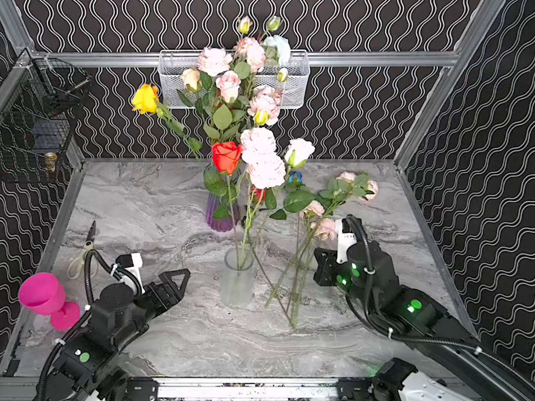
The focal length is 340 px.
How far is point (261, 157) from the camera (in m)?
0.643
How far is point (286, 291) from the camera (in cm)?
91.9
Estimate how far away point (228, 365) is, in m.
0.806
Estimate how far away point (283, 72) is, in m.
0.799
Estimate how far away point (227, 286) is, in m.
0.817
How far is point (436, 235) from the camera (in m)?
1.071
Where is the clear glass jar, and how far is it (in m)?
(238, 273), 0.815 m
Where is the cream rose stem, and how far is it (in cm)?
(191, 78), 81.0 cm
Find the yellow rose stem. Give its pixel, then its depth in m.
(144, 96), 0.777 m
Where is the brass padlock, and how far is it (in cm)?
(50, 157), 82.9 cm
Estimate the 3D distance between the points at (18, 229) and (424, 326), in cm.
95.0
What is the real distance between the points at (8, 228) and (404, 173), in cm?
128.9
